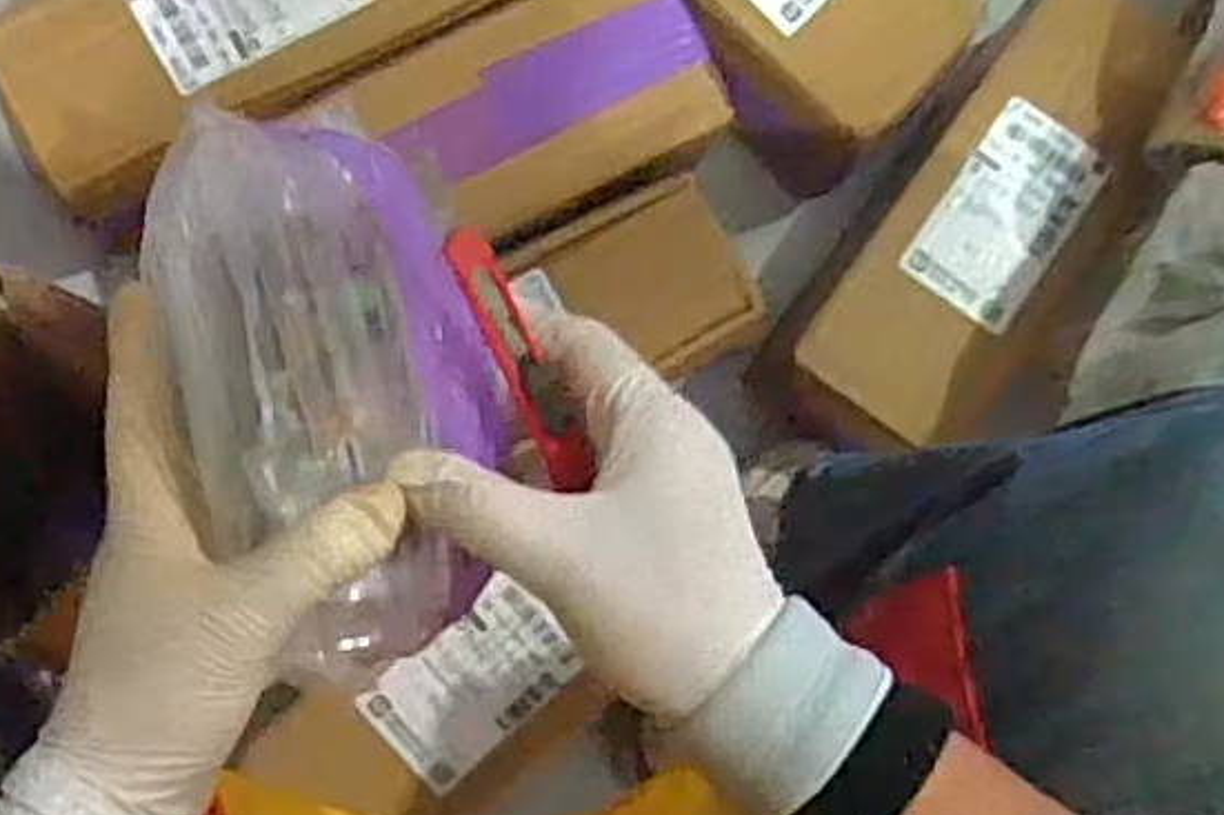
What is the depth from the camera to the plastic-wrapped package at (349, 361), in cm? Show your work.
Edges: (227, 111), (368, 677)
Physical size across the line of sight ≈ 17.6 cm
Size in pixels = √((368 - 227)² + (677 - 111)²) = 583 px
Focal length ≈ 1250 px
Depth = focal length · physical size / size in pixels = 1250 · 17.6 / 583 = 37.7 cm
